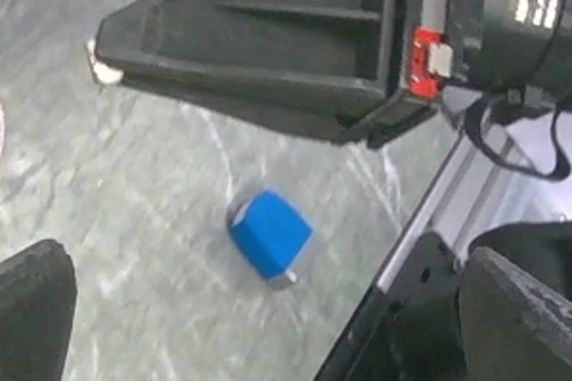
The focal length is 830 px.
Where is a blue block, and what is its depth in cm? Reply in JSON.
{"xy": [268, 228], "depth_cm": 50.0}
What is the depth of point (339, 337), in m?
0.533
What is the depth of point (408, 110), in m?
0.241
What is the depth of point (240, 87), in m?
0.235
